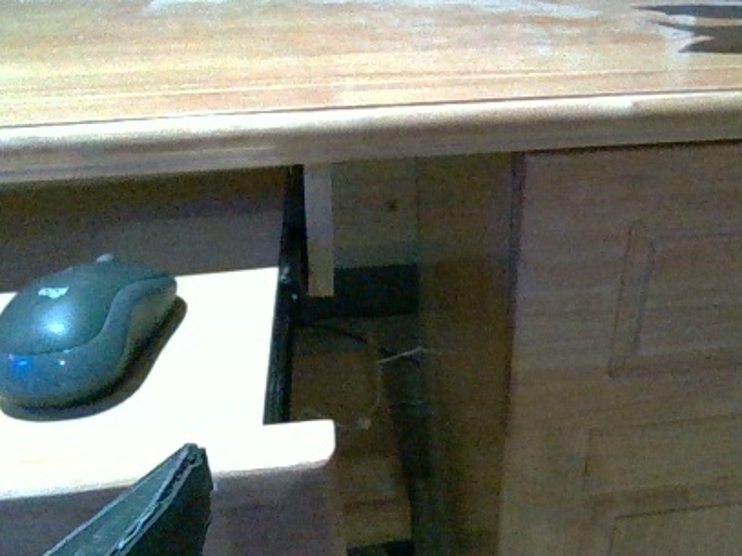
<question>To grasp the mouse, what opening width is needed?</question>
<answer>Somewhere near 5.3 cm.</answer>
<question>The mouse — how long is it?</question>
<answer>Probably 7.4 cm.</answer>
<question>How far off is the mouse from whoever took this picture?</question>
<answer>I'd estimate 26.7 cm.</answer>
